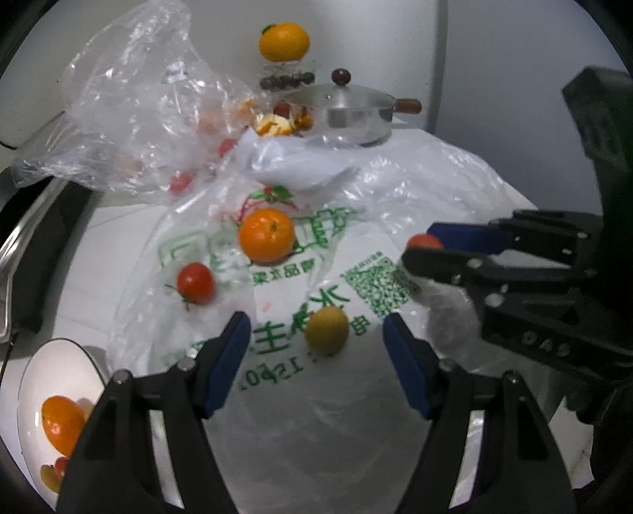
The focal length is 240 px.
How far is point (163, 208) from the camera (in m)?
0.243
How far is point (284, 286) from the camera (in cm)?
16.8
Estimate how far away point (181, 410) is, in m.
0.051
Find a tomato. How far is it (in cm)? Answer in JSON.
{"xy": [420, 240], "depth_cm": 14.1}
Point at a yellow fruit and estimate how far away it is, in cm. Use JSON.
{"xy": [326, 332], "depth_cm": 12.5}
